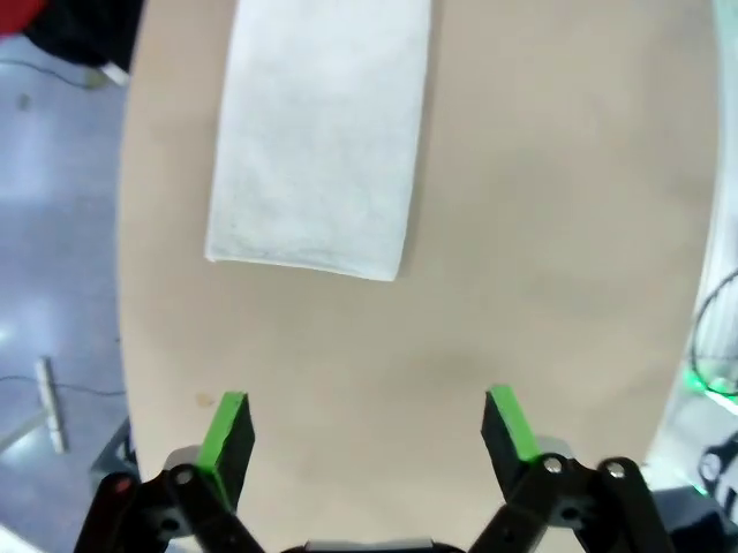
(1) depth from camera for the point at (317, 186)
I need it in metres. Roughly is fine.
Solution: It's 0.35 metres away.
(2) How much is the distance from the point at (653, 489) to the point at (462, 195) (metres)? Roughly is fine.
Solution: Somewhere around 0.61 metres.
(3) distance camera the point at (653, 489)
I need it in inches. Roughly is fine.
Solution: Roughly 21 inches from the viewpoint.
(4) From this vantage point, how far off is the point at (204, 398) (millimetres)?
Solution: The point at (204, 398) sits about 398 millimetres away.
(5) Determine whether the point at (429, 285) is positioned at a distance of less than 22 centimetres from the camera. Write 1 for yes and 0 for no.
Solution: 0
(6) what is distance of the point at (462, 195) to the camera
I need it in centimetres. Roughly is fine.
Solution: Somewhere near 34 centimetres.
